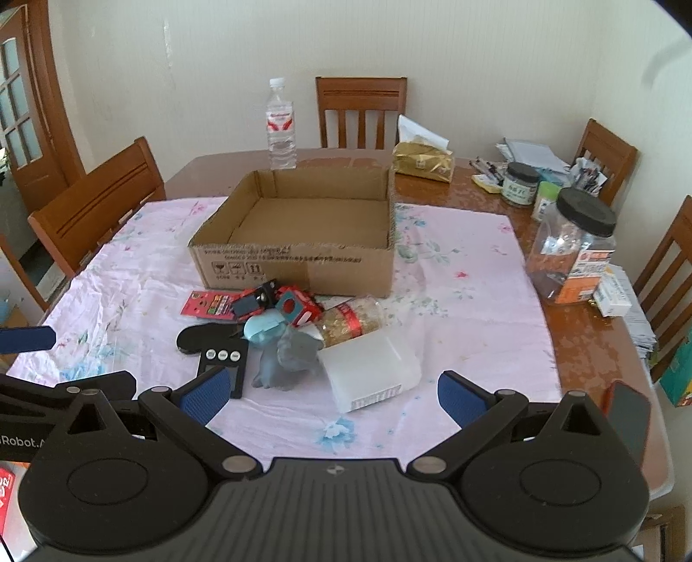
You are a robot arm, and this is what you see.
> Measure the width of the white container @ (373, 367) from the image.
8.2 cm
